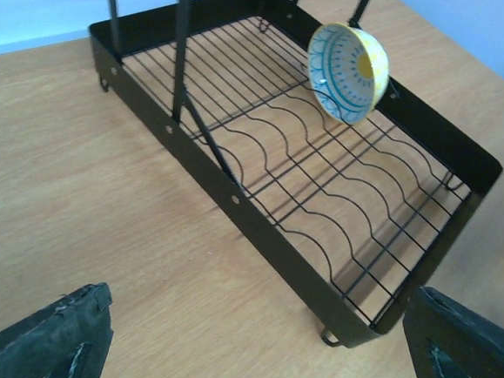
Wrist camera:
From the yellow-dotted bowl @ (348, 60), is the gripper toward the left or right edge of the image?
A. right
B. left
-> B
Which direction, right or left, takes the gripper closer to the dish rack @ (356, 211)?
A. right
B. left
-> A
Say whether the yellow-dotted bowl @ (348, 60) appears up or down from the dish rack @ (356, 211) in the image.
A. up
B. down
-> A
